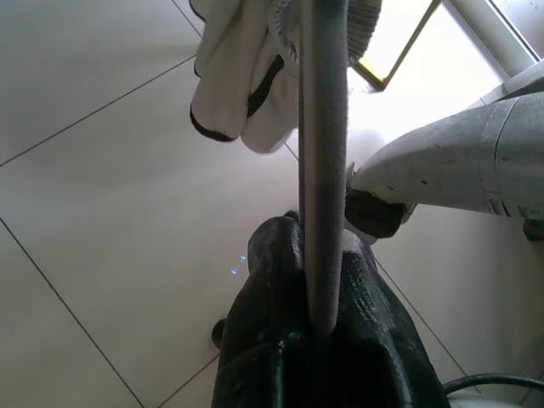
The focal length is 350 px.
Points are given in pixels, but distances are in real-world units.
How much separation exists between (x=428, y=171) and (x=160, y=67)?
2.477 ft

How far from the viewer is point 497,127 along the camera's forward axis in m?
0.266

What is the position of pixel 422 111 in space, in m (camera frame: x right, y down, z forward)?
(0.415, -0.255, 0.968)

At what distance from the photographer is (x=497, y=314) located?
87.9 cm

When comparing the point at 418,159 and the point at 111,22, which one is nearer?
the point at 418,159

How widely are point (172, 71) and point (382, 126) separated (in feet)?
1.854

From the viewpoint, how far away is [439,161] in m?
0.306

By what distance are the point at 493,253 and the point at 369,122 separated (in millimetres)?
485

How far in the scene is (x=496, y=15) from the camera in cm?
104.2

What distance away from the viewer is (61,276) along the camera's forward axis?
728mm

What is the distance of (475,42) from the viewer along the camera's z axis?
1075mm

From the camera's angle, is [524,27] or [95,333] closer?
[95,333]

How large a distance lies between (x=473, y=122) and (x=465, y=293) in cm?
73.8

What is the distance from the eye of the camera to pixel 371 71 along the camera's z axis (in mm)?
950

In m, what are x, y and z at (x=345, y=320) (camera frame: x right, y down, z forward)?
(0.012, 0.021, 0.061)

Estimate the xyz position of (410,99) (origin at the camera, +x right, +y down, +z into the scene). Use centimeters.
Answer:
(38.1, -29.2, 97.3)

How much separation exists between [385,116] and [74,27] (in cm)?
83.0

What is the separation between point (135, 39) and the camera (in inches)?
33.96

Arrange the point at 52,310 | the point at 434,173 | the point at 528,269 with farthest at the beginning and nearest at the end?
the point at 528,269 → the point at 52,310 → the point at 434,173

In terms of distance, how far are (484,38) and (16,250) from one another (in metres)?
1.398

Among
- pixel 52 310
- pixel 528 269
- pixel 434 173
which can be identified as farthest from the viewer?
pixel 528 269

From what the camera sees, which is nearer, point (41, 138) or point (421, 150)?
point (421, 150)

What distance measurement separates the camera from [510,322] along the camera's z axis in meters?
0.879
